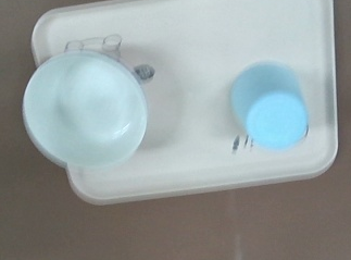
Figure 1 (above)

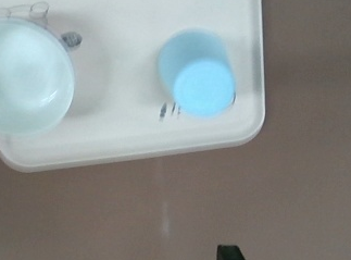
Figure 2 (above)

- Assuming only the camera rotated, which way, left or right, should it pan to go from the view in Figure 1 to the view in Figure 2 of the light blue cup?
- right
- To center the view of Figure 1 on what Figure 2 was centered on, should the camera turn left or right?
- right
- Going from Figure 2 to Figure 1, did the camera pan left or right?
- left
